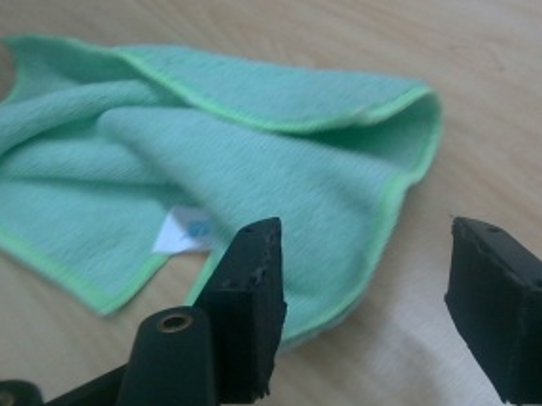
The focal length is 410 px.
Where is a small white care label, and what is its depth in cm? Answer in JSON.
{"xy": [186, 233], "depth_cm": 17.9}
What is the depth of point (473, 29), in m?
0.229
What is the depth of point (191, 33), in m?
0.254
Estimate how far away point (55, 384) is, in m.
0.155
